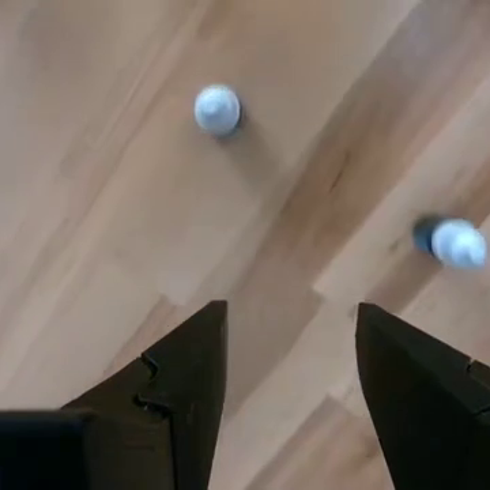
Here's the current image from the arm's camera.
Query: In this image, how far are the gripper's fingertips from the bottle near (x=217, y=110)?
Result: The gap is 91mm.
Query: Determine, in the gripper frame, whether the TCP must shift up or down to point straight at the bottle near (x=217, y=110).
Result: You'd move up.
